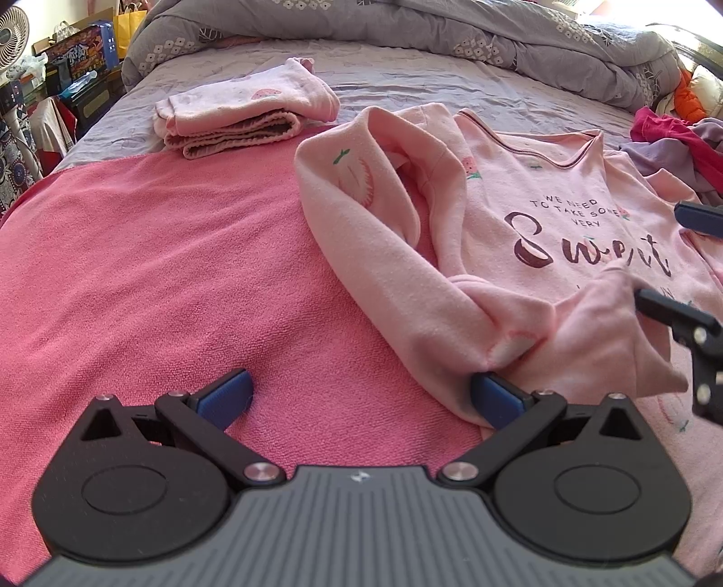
How far off is the surface at (335, 212) from whoever took this picture? Tell me briefly.
17.0 centimeters or so.
Answer this for the image: the surface at (223, 91) closer to the camera than the surface at (260, 189)? Reply YES or NO.
NO
Let me know the depth of the surface at (402, 250). Tell me briefly.
About 15.4 centimeters from the camera.
